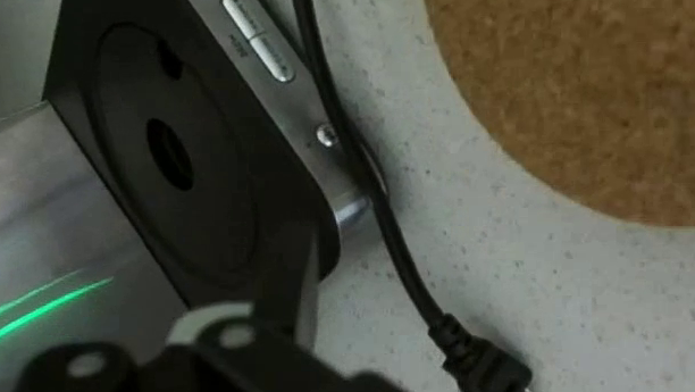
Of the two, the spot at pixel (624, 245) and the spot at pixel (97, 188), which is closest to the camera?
spot at pixel (624, 245)
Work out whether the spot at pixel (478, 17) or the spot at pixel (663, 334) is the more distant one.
spot at pixel (663, 334)
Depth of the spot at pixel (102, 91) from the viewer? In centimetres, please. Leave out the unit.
40.3
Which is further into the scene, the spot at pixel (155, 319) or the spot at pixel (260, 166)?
spot at pixel (155, 319)
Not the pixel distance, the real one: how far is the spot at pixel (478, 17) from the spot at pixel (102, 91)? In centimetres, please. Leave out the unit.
24.3
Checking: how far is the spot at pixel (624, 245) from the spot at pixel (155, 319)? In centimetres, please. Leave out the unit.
26.4
